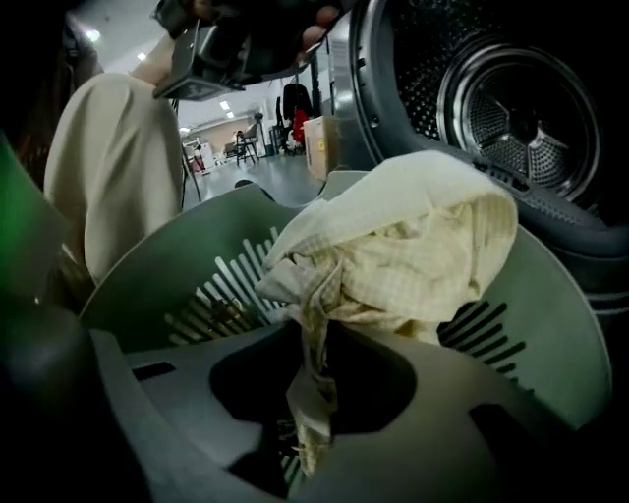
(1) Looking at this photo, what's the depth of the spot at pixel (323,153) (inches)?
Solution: 37.6 in.
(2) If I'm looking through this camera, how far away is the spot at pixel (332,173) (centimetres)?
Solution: 17.2 cm.
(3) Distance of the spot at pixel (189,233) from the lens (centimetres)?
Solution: 12.3 cm.
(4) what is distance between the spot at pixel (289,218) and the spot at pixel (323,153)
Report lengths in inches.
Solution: 39.1 in.
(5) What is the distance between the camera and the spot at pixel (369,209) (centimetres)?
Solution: 9.8 cm.
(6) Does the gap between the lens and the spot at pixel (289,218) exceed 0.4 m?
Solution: No.
